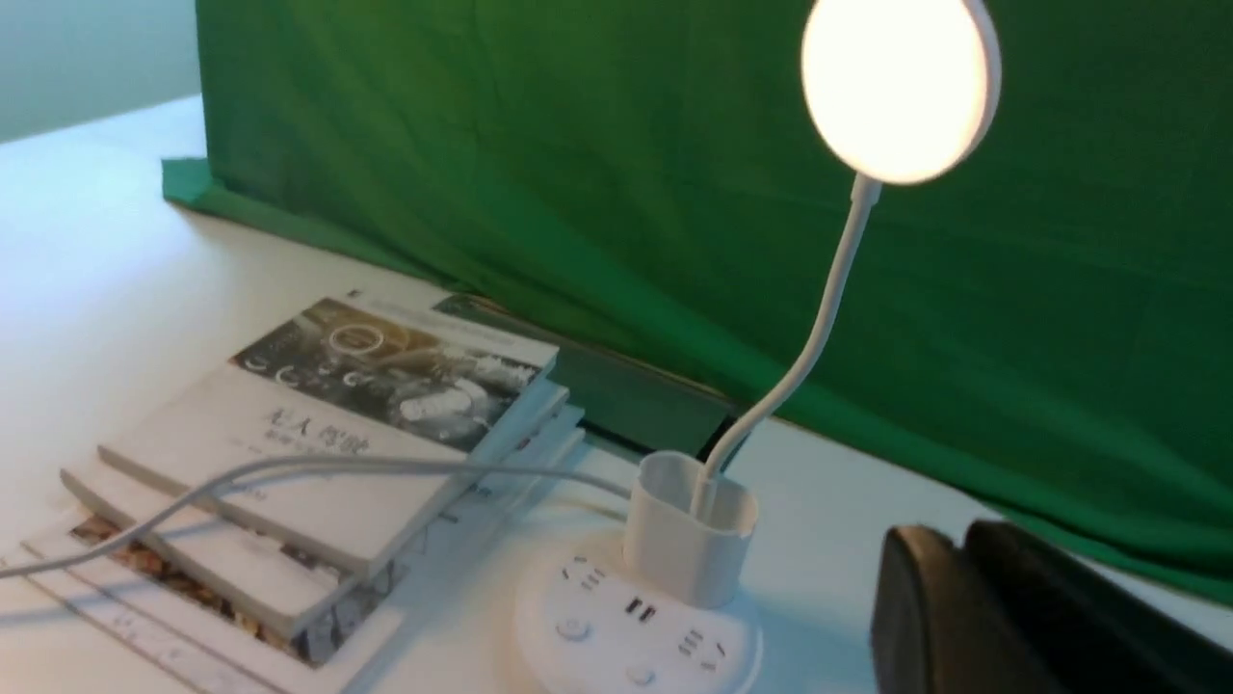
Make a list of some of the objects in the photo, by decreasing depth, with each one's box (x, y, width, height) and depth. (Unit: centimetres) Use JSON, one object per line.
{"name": "book", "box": [98, 292, 469, 288], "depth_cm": 59.8}
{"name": "green cloth", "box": [166, 0, 1067, 604], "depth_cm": 58.4}
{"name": "book", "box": [23, 429, 560, 265], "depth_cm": 46.0}
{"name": "book", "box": [61, 415, 516, 224], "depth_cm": 45.7}
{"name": "white desk lamp", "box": [514, 0, 487, 694], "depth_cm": 34.3}

